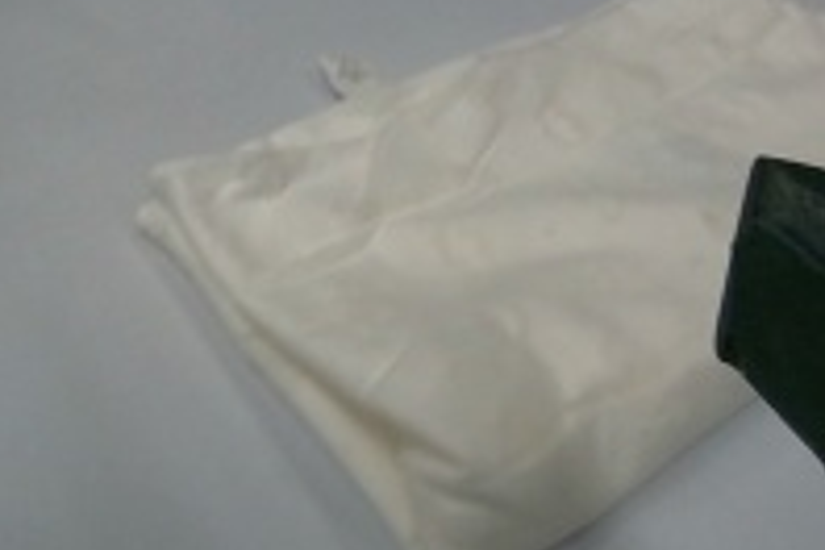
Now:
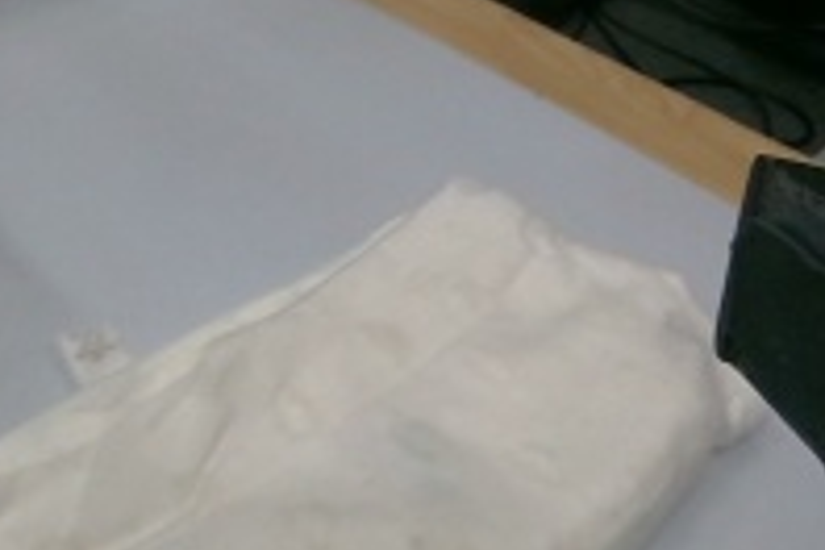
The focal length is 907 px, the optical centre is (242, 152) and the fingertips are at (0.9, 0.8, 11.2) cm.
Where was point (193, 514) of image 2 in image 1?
[477, 193]
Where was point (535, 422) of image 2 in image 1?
[808, 141]
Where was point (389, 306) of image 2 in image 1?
[642, 51]
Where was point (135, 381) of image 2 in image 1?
[400, 93]
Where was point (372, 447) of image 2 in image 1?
[646, 153]
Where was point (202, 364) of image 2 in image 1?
[469, 77]
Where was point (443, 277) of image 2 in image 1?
[693, 32]
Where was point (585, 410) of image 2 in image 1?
out of view
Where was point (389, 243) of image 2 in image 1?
[635, 4]
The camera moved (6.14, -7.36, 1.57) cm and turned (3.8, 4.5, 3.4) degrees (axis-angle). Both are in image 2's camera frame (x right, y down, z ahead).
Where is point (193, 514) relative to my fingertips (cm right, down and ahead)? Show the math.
Match in image 1: (477, 193)
Lens distortion: small
With the camera's turn undone = (477, 193) rotated by (-3.8, -4.5, -3.4) degrees = (407, 241)
Shift in y = 241 - 514 = -273 px
Pixels from centre = 241 - 152 = 89 px
Depth = (focal length * move down - pixels from centre * move ahead) / shift = (907 * (-7.36) - 89 * 1.57) / (-273) = (-6675.52 - 139.73) / (-273) = -6815.25 / (-273) = 25.0 cm
Right of the camera = (x - centre x) * depth / focal length = (193 - 242) * 25.0 / 907 = -1.4 cm
Down from the camera = (y - centre y) * depth / focal length = (514 - 152) * 25.0 / 907 = 10.0 cm
From the fingertips = (right, down, depth) - fingertips = (-1.4, 10.0, 25.0) - (0.9, 0.8, 11.2) = (-2.3, 9.2, 13.8) cm
Between the fingers? no
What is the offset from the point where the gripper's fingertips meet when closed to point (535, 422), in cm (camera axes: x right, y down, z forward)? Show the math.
Match in image 1: (808, 141)
Lens distortion: small
With the camera's turn undone = (808, 141) rotated by (-3.8, -4.5, -3.4) degrees = (714, 170)
Shift in y = 170 - 422 = -252 px
Pixels from centre = 170 - 152 = 18 px
Depth = (focal length * move down - pixels from centre * move ahead) / shift = (907 * (-7.36) - 18 * 1.57) / (-252) = (-6675.52 - 28.26) / (-252) = -6703.78 / (-252) = 26.6 cm
Right of the camera = (x - centre x) * depth / focal length = (535 - 242) * 26.6 / 907 = 8.6 cm
Down from the camera = (y - centre y) * depth / focal length = (422 - 152) * 26.6 / 907 = 7.9 cm
From the fingertips = (right, down, depth) - fingertips = (8.6, 7.9, 26.6) - (0.9, 0.8, 11.2) = (7.7, 7.1, 15.4) cm
Between the fingers? no
